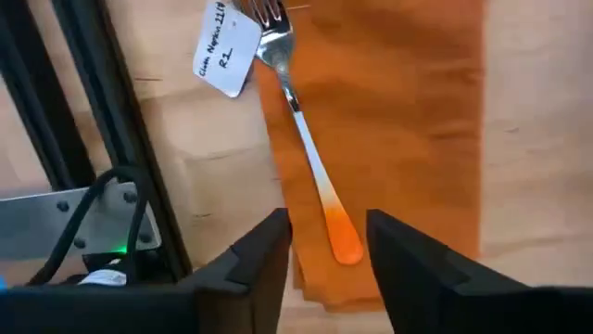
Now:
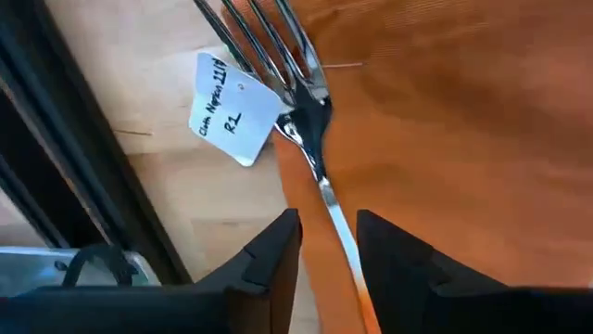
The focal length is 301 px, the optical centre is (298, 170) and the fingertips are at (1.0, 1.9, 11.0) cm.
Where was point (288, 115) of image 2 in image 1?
[265, 44]
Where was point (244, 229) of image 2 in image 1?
[228, 160]
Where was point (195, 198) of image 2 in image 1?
[190, 135]
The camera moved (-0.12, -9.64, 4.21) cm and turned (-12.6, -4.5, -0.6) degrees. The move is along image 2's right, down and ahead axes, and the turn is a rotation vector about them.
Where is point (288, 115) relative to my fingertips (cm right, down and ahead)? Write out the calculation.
In image 1: (265, 44)
Lens distortion: small
With the camera's turn undone = (265, 44) rotated by (12.6, 4.5, 0.6) degrees = (288, -42)
Disparity in y = -42 − 115 = -157 px
Pixels from centre = -42 − 170 = -212 px
Depth = (focal length × move down − pixels from centre × move ahead) ÷ disparity = (301 × (-9.64) − (-212) × 4.21) ÷ (-157) = (-2901.64 − (-892.52)) ÷ (-157) = -2009.12 ÷ (-157) = 12.8 cm
Right of the camera = (x − centre x) × depth ÷ focal length = (288 − 298) × 12.8 ÷ 301 = -0.4 cm
Down from the camera = (y − centre y) × depth ÷ focal length = (115 − 170) × 12.8 ÷ 301 = -2.3 cm
From the fingertips = (right, down, depth) − fingertips = (-0.4, -2.3, 12.8) − (1.0, 1.9, 11.0) = (-1.4, -4.2, 1.8) cm
Between the fingers? no
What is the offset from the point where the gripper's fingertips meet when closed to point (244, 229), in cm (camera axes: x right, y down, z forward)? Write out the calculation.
In image 1: (228, 160)
Lens distortion: small
With the camera's turn undone = (228, 160) rotated by (12.6, 4.5, 0.6) degrees = (251, 92)
Disparity in y = 92 − 229 = -137 px
Pixels from centre = 92 − 170 = -78 px
Depth = (focal length × move down − pixels from centre × move ahead) ÷ disparity = (301 × (-9.64) − (-78) × 4.21) ÷ (-137) = (-2901.64 − (-328.38)) ÷ (-137) = -2573.26 ÷ (-137) = 18.8 cm
Right of the camera = (x − centre x) × depth ÷ focal length = (244 − 298) × 18.8 ÷ 301 = -3.4 cm
Down from the camera = (y − centre y) × depth ÷ focal length = (229 − 170) × 18.8 ÷ 301 = 3.7 cm
From the fingertips = (right, down, depth) − fingertips = (-3.4, 3.7, 18.8) − (1.0, 1.9, 11.0) = (-4.4, 1.8, 7.8) cm
Between the fingers? no
